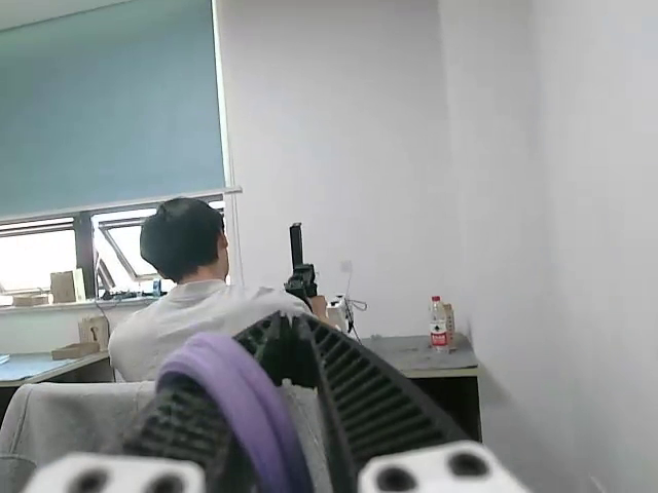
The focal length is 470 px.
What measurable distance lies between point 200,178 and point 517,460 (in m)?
1.898

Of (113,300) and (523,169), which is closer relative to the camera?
(523,169)

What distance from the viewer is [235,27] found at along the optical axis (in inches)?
88.76

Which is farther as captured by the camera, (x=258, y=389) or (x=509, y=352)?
(x=509, y=352)

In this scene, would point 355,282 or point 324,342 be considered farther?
point 355,282

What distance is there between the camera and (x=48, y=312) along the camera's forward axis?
8.836ft

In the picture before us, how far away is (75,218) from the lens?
2.635 metres

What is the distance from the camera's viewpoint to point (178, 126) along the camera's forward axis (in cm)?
243.2

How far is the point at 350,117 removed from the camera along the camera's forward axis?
6.883ft

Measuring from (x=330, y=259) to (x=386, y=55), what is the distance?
93.6 centimetres

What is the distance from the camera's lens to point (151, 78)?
8.107ft

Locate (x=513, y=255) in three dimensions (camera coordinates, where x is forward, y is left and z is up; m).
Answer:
(1.704, -0.701, -0.050)

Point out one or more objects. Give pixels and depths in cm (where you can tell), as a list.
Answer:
- bottle (440, 325): 186.5 cm
- desk (411, 355)

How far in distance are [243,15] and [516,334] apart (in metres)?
1.880

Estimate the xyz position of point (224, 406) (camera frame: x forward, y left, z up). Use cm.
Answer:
(9.3, 1.9, -3.3)

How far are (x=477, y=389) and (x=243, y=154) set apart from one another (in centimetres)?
146.8

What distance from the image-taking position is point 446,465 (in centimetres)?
7.7

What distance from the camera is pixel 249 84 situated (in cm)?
223.6
